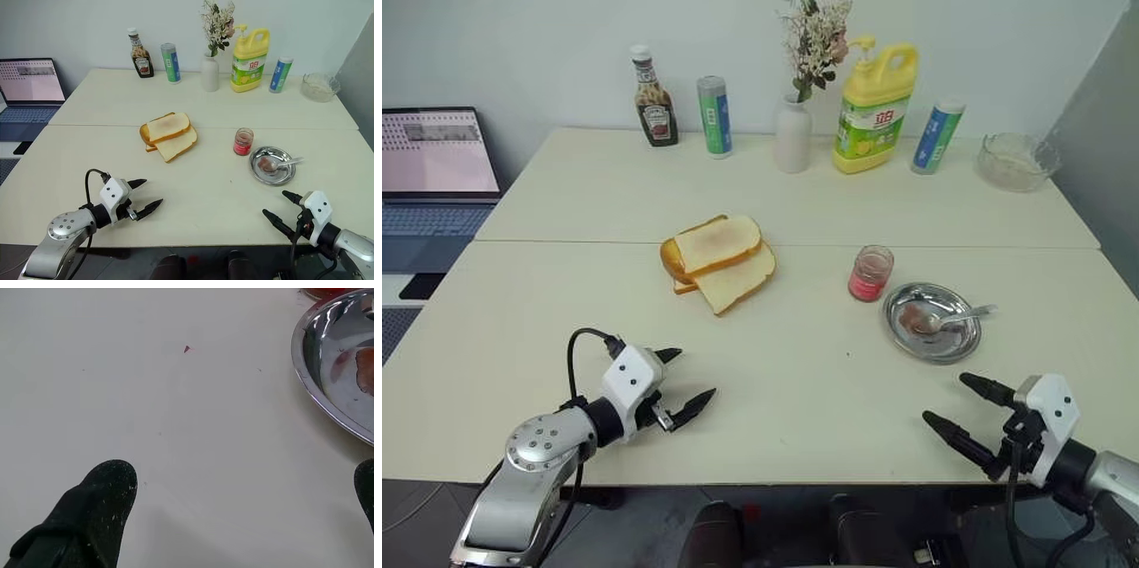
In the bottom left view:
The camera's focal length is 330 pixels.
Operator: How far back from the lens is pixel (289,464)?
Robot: Somewhere near 15.7 cm.
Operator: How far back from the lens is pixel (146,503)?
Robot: Somewhere near 14.9 cm.
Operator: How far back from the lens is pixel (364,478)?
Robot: Somewhere near 9.4 cm.
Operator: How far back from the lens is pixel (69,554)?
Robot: Somewhere near 6.2 cm.
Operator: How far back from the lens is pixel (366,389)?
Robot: Somewhere near 18.3 cm.
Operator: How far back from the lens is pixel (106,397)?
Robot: Somewhere near 19.7 cm.
